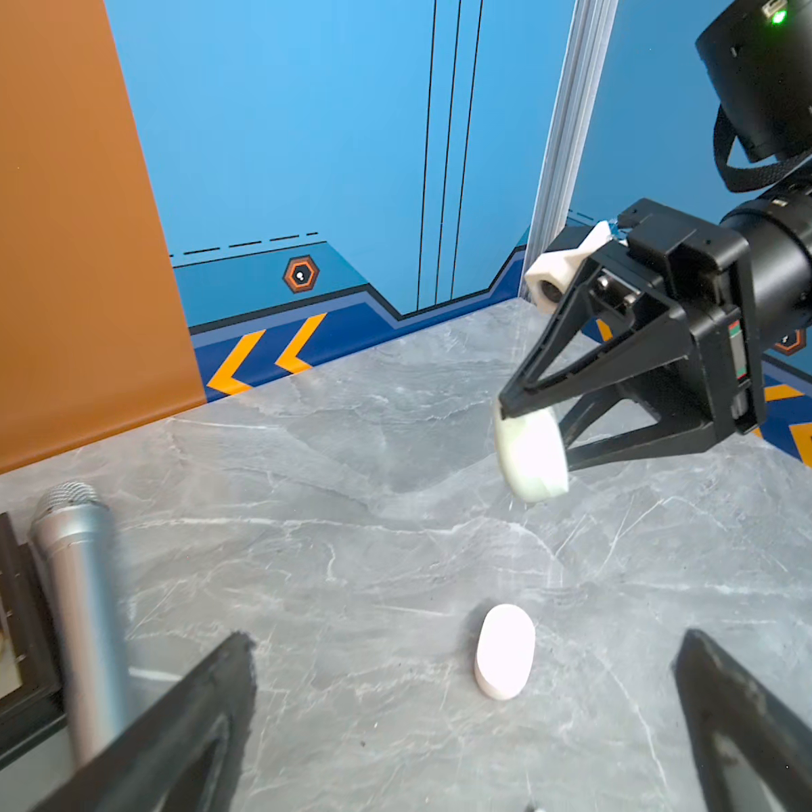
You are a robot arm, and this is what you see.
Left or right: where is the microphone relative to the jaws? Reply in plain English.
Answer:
It's left for the microphone.
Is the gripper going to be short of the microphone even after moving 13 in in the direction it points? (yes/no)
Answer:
No
